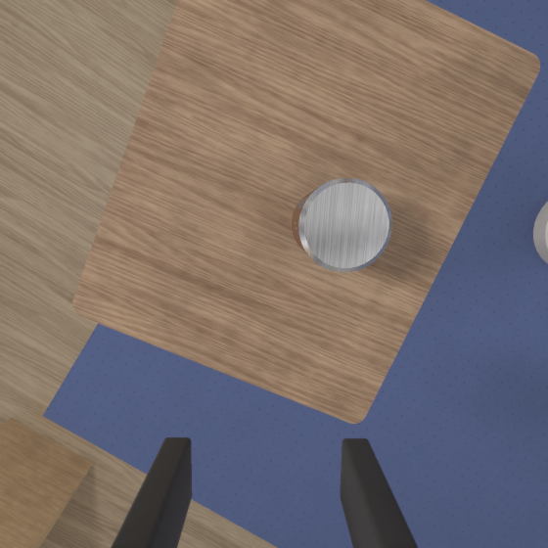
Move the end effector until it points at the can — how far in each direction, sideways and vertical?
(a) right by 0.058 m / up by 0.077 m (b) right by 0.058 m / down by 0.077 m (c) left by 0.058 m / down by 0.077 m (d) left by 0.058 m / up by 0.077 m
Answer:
(a)
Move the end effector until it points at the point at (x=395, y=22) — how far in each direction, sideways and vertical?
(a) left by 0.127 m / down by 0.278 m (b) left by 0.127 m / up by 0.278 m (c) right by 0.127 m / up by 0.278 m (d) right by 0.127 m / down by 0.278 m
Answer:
(c)
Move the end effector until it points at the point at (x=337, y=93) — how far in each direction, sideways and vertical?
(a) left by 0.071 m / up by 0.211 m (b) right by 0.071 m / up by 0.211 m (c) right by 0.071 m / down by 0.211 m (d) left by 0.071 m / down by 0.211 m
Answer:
(b)
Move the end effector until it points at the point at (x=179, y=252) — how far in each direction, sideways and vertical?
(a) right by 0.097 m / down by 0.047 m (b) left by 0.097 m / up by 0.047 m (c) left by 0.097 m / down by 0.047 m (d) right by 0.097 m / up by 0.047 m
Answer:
(b)
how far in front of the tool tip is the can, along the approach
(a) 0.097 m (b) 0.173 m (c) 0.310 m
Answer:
(b)
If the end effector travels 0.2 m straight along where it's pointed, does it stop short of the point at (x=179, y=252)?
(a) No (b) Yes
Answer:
(b)
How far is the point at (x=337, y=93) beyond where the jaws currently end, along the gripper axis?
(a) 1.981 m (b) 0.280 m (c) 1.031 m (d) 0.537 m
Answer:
(b)
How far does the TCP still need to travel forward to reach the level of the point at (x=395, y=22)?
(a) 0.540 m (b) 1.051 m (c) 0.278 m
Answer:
(c)
